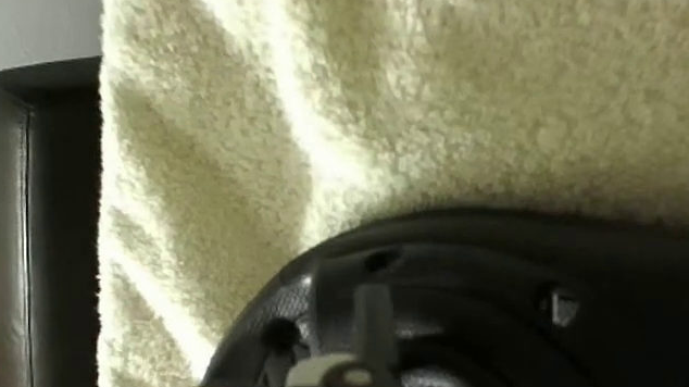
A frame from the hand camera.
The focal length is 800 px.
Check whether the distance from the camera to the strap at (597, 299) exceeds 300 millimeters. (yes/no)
no
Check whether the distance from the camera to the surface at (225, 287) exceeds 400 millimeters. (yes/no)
no
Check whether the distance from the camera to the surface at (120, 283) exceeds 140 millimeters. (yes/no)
yes
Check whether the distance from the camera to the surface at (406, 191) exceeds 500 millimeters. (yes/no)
no
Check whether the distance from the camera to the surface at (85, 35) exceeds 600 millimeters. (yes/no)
yes
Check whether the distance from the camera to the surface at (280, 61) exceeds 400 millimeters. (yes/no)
no
